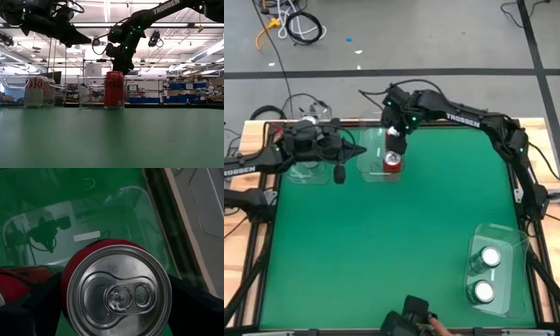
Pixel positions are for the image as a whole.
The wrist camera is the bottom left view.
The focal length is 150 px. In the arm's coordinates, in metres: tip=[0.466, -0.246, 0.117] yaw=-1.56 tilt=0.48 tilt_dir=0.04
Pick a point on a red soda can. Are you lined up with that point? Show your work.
Red soda can: at (117, 291)
Going straight down, the gripper lands at: (108, 277)
Error right in the picture ≈ 0.003 m
Error up in the picture ≈ -0.005 m
Picture right, in the arm's axes = (cos(yaw), sin(yaw)) = (cos(-1.56), sin(-1.56)) = (0.011, -1.000)
Picture up, in the arm's axes = (-sin(yaw), cos(yaw)) = (1.000, 0.011)
Move = error right * picture right + error up * picture up = 0.003 * (0.011, -1.000) + (-0.005) * (1.000, 0.011) = (-0.005, -0.003) m
Target = tip + move = (0.466, -0.246) + (-0.005, -0.003) = (0.461, -0.249) m
Distance to move = sqrt((-0.005)^2 + (-0.003)^2) = 0.006 m
Lined up (within 0.02 m)? 0.006 < 0.02, so yes
